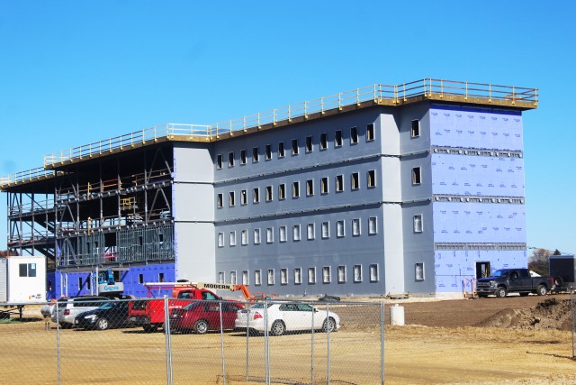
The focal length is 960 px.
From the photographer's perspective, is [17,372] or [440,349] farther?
[440,349]

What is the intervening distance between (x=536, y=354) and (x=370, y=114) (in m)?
38.5

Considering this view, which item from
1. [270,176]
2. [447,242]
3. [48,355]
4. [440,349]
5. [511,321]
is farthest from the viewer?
[270,176]

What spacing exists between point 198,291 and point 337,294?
27.1 meters

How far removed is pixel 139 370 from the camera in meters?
20.0

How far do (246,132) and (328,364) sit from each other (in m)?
55.4

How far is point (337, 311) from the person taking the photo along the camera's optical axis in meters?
37.6

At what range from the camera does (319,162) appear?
68500 mm

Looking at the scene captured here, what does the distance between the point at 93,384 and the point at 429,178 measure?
149 ft

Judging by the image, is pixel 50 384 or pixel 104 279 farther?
pixel 104 279

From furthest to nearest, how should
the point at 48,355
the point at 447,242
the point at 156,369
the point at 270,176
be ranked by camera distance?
1. the point at 270,176
2. the point at 447,242
3. the point at 156,369
4. the point at 48,355

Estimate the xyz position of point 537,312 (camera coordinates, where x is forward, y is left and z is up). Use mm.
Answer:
(42281, -11023, -5283)

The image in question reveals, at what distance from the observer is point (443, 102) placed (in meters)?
62.4

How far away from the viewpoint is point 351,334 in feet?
73.2

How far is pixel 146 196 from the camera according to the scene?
7825cm

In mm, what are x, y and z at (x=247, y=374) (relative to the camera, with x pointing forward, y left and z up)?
(19828, 829, -3763)

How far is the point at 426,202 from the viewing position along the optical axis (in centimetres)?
6238

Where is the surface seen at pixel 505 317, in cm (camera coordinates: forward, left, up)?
(4031, -915, -526)

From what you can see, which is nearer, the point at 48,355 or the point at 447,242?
the point at 48,355

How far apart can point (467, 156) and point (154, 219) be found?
92.6 ft

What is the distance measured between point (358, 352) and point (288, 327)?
494 cm

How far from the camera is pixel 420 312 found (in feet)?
157

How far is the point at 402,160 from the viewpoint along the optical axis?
6431 centimetres
